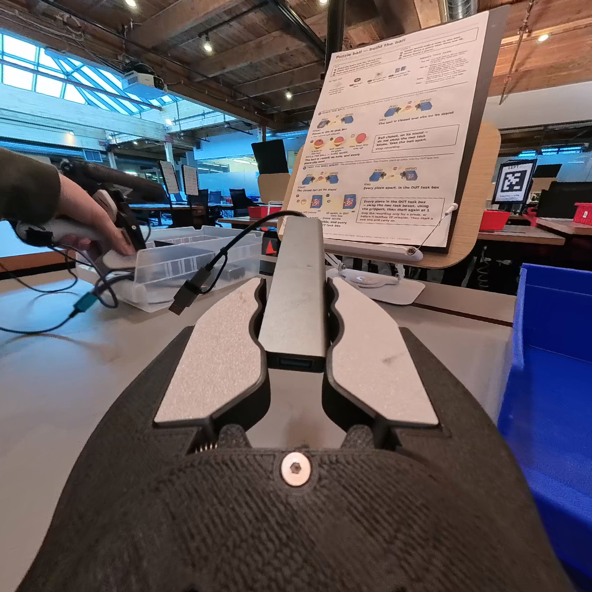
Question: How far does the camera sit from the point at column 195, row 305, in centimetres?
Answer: 42.6

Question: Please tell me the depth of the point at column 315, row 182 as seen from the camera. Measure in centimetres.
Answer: 47.8

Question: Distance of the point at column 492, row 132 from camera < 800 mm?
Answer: Yes.

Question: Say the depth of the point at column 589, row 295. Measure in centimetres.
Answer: 27.7

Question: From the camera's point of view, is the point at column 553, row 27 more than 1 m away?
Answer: Yes.

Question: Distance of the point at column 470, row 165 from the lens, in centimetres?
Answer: 36.7

